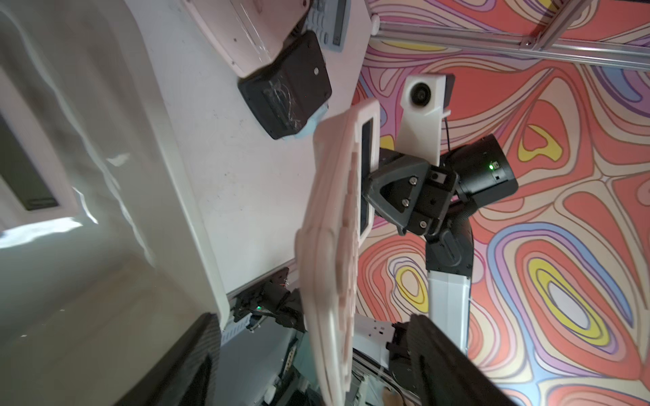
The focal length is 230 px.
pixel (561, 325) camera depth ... 597 mm
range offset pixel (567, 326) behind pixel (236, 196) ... 183 mm
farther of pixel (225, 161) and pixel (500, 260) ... pixel (500, 260)
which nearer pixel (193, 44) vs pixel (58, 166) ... pixel (58, 166)
